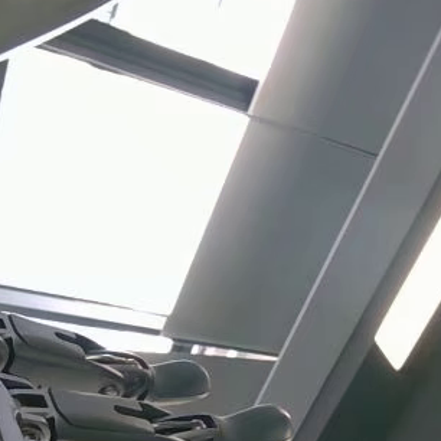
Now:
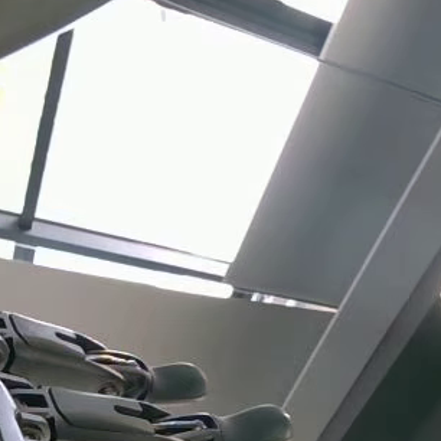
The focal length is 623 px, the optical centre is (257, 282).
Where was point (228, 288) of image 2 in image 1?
[167, 342]
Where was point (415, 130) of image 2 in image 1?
[343, 180]
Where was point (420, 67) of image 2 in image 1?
[343, 120]
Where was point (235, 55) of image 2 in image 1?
[166, 112]
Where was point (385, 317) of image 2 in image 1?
[325, 362]
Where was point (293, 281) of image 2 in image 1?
[233, 330]
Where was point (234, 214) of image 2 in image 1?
[171, 266]
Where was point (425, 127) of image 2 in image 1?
[352, 177]
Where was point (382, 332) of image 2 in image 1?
[323, 376]
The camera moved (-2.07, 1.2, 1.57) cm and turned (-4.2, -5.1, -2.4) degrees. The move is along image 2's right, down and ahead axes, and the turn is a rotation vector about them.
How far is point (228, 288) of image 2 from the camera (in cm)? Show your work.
Same point in image 1: (167, 342)
Lens distortion: small
With the camera's turn undone = (167, 342) rotated by (4.2, 5.1, 2.4) degrees = (222, 293)
Shift in x = 222 - 228 = -6 px, too small to triangulate
Estimated depth ≈ 209.6 cm
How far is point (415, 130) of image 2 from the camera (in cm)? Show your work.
Same point in image 1: (343, 180)
Lens distortion: small
With the camera's turn undone = (343, 180) rotated by (4.2, 5.1, 2.4) degrees = (407, 135)
Shift in x = 407 - 415 = -8 px, too small to triangulate
Estimated depth ≈ 183.5 cm
